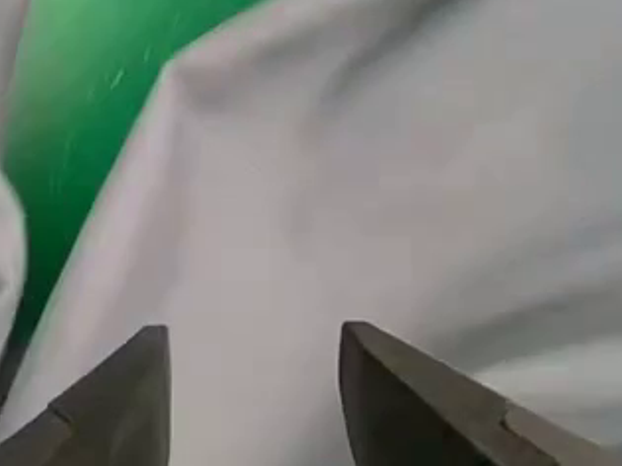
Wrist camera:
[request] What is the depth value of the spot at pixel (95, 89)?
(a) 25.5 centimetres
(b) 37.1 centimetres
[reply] a
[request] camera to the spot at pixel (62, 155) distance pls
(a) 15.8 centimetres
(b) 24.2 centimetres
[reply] b
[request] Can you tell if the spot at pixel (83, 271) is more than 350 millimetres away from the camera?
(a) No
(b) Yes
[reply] a
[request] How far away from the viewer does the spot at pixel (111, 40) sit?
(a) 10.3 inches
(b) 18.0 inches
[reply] a
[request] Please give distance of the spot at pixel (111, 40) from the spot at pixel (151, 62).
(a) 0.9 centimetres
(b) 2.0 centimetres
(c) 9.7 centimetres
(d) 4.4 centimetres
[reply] b
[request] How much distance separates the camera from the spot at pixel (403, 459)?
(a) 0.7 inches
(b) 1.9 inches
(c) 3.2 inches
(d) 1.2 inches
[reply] c
